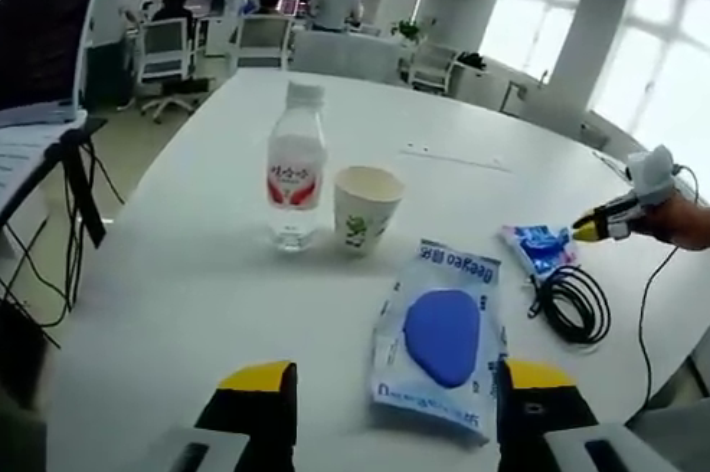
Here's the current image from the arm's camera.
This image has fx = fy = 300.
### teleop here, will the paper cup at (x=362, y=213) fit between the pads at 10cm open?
yes

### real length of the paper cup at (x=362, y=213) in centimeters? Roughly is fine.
around 9cm

